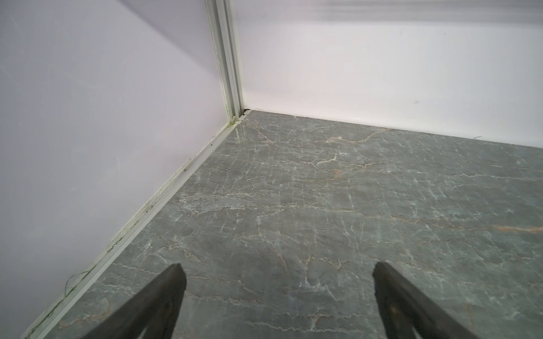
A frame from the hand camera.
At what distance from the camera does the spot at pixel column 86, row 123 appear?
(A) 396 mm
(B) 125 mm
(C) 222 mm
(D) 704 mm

C

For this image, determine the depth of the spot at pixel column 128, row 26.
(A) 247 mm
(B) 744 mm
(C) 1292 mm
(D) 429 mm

A

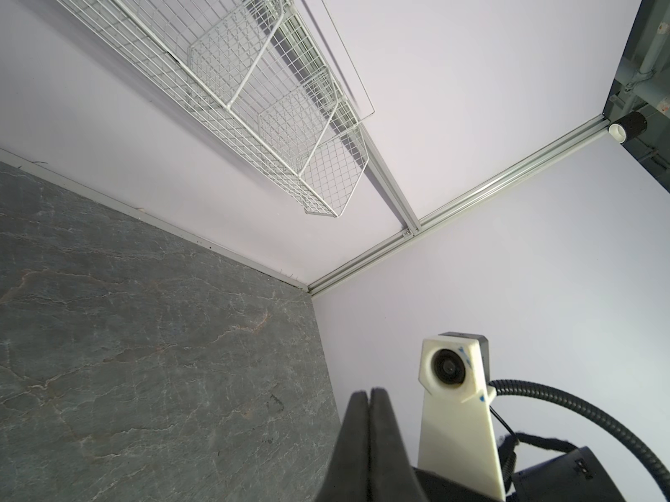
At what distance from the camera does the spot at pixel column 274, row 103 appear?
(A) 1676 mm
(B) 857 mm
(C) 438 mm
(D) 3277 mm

C

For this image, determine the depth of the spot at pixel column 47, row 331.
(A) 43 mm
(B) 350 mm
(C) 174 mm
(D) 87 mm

B

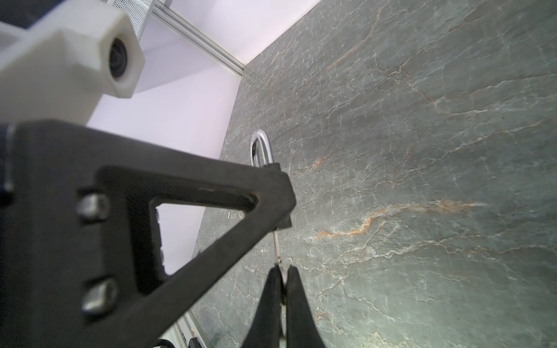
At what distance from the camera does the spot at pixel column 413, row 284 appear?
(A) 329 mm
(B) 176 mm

B

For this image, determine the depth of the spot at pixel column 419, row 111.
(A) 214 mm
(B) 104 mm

A

